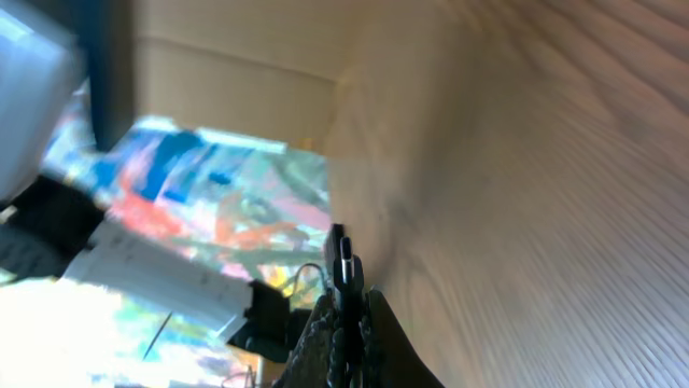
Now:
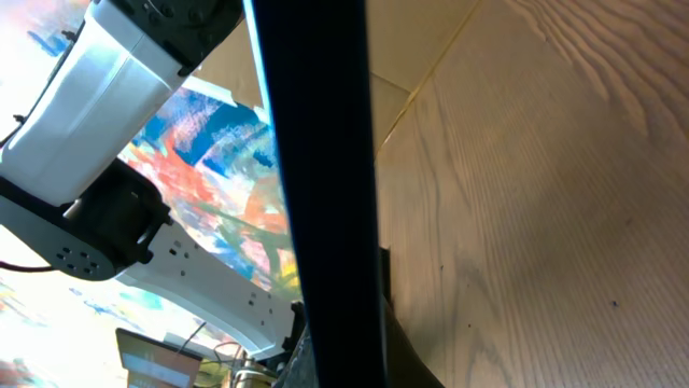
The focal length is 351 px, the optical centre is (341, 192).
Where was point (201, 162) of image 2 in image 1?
[160, 196]
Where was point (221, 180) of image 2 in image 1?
[184, 209]
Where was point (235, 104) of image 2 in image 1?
[178, 129]
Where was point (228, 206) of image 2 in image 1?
[199, 234]
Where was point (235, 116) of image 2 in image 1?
[182, 142]
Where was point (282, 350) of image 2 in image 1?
[245, 320]
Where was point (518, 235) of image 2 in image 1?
[422, 160]
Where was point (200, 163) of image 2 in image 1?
[160, 197]
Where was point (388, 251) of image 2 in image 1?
[342, 226]
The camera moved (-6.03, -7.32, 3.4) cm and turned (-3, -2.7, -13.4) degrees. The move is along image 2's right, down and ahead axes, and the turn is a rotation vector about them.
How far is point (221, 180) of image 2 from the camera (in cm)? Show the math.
Match in image 1: (184, 209)
Lens distortion: small
Without the rotation = (184, 209) rotated by (3, 2.7, 13.4) degrees = (206, 156)
Shift in y = 156 − 180 = -24 px
Pixels from centre = 156 − 192 = -36 px
Depth = (focal length × move down − pixels from centre × move ahead) ÷ shift = (351 × (-7.32) − (-36) × 3.4) ÷ (-24) = (-2569.32 − (-122.4)) ÷ (-24) = -2446.92 ÷ (-24) = 102.0 cm
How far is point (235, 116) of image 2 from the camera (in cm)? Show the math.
Match in image 1: (182, 142)
Lens distortion: small
Without the rotation = (182, 142) rotated by (3, 2.7, 13.4) degrees = (217, 91)
Shift in y = 91 − 116 = -25 px
Pixels from centre = 91 − 192 = -101 px
Depth = (focal length × move down − pixels from centre × move ahead) ÷ shift = (351 × (-7.32) − (-101) × 3.4) ÷ (-25) = (-2569.32 − (-343.4)) ÷ (-25) = -2225.92 ÷ (-25) = 89.0 cm
